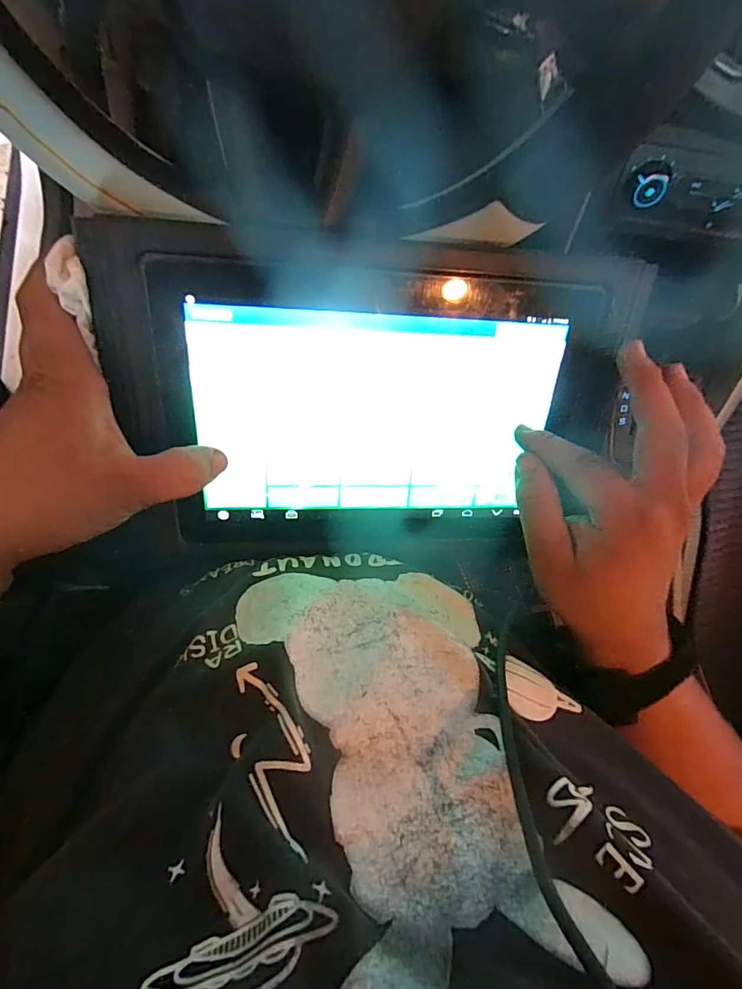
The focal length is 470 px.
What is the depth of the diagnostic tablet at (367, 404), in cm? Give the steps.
Edges: (74, 229), (656, 277)
Actual size ≈ 36.4 cm
Apparent size = √((656 - 74)² + (277 - 229)²) = 584 px
Depth = focal length × actual size / apparent size = 470 × 36.4 / 584 = 29.3 cm
